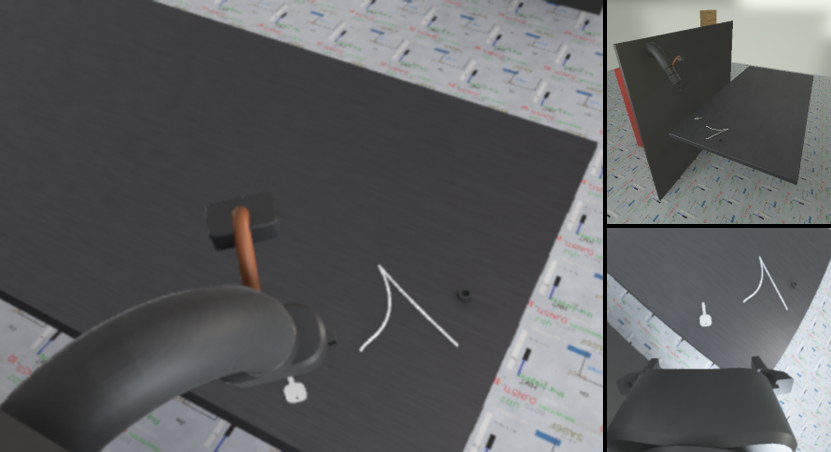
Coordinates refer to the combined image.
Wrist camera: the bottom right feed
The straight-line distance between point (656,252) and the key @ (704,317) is 231 millimetres.
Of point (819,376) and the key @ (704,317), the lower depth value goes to the key @ (704,317).
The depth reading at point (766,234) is 474 millimetres.
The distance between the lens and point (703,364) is 1351 millimetres.
